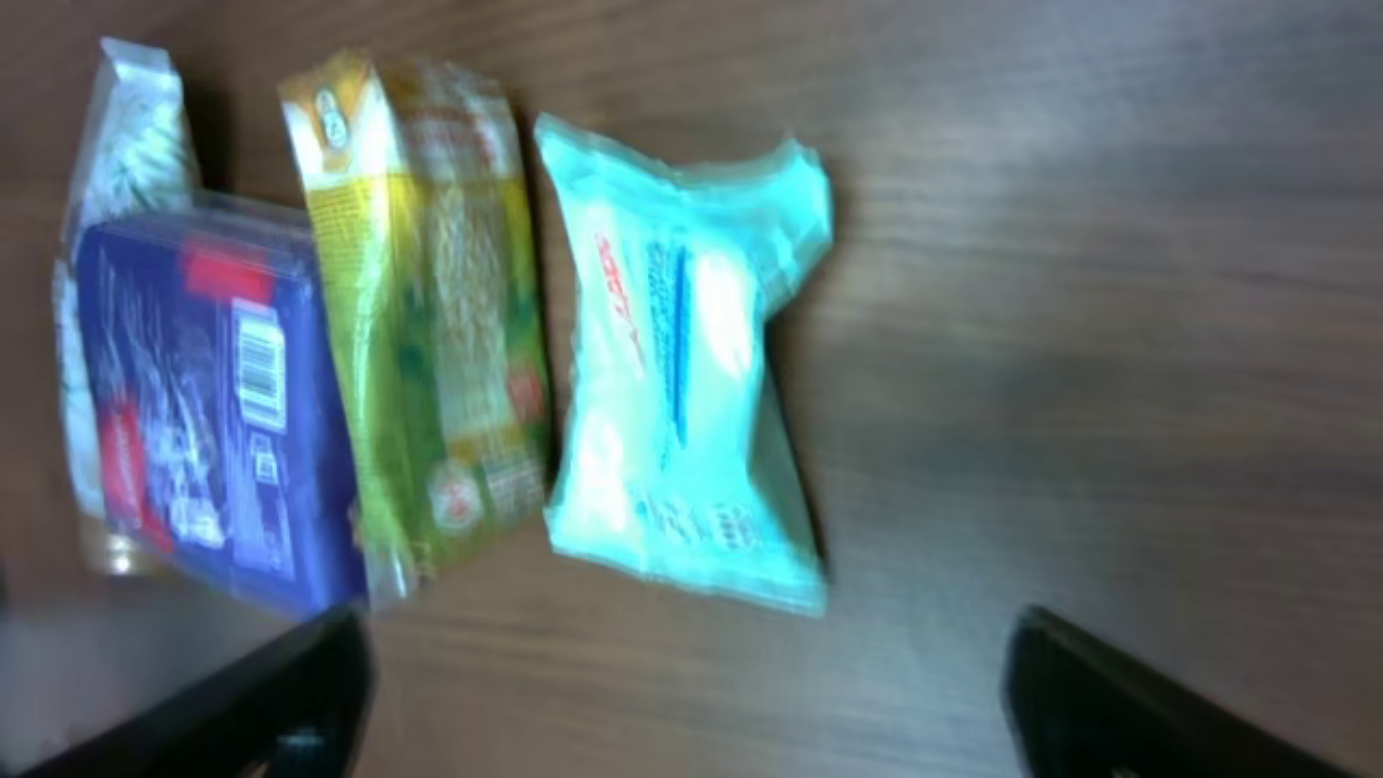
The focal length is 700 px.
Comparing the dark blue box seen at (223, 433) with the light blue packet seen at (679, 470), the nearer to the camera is the light blue packet.
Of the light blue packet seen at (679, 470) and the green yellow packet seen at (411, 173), the green yellow packet is taller.
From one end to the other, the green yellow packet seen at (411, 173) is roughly 5.3 inches.
